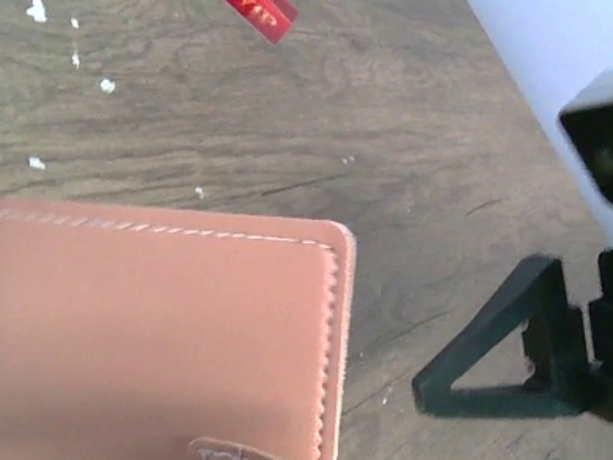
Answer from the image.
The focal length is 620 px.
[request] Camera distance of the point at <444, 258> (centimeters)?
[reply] 41.8 cm
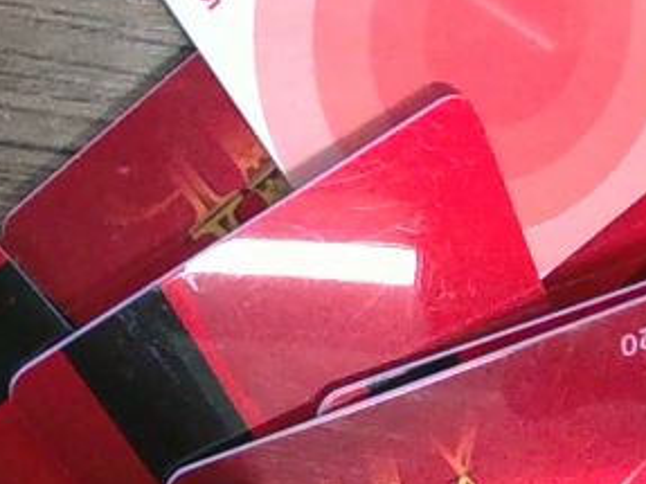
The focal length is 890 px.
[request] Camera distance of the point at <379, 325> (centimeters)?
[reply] 9.4 cm
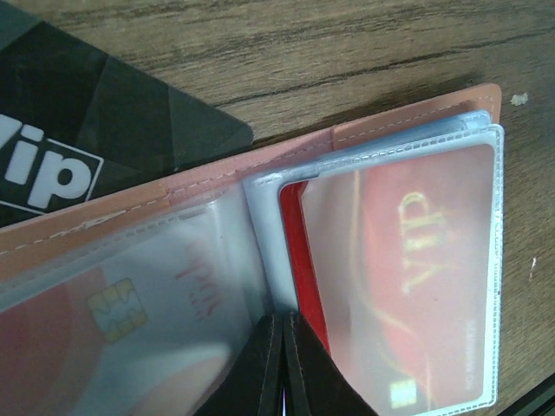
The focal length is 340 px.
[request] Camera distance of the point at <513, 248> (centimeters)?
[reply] 13.8 cm
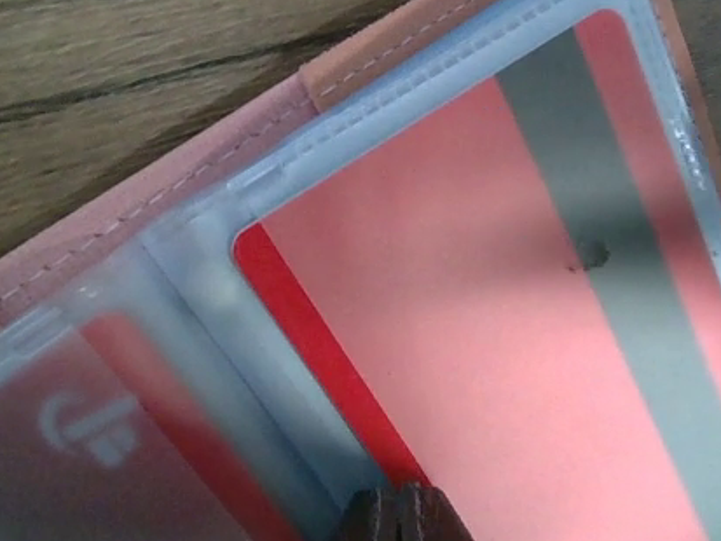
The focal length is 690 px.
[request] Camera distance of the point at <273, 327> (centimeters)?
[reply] 8.0 cm
